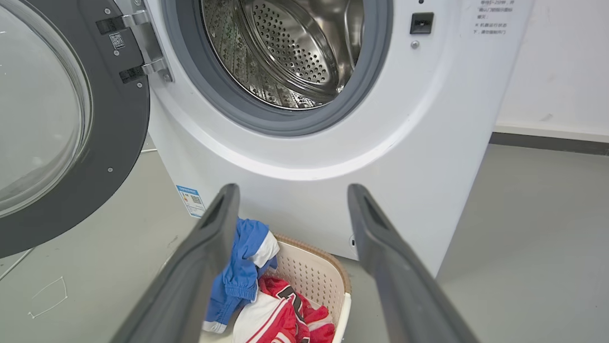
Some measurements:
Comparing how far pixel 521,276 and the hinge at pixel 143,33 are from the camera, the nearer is the hinge at pixel 143,33.
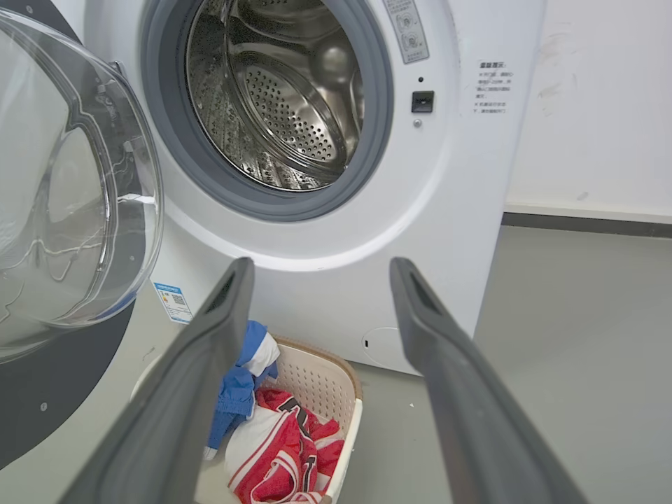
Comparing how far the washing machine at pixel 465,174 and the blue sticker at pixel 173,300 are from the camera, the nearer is the washing machine.
